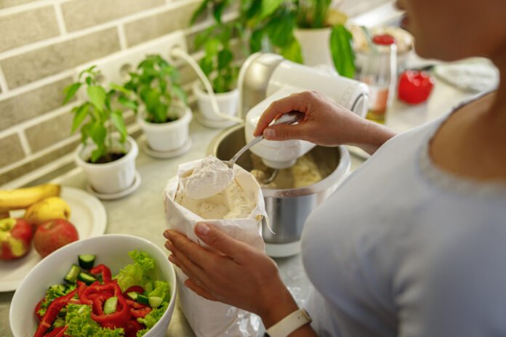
Would you mind estimating how wide the stand mixer located at (283, 155) is, in centimetres?
Answer:
21.5
Quick check: how far is the white saucer located at (118, 193) from the metal spoon located at (280, 120), in centimetres?
Answer:
36.8
I need the width of the stainless steel mixing bowl located at (286, 199). Report lengths in centimetres.
Answer:
18.9
Compare the depth of the white saucer located at (118, 193) and the metal spoon located at (280, 120); which is closer to the camera?
Answer:
metal spoon
Let's figure out how wide the white ceramic pot located at (109, 171) is. Report lengths in centimetres.
Answer:
9.9
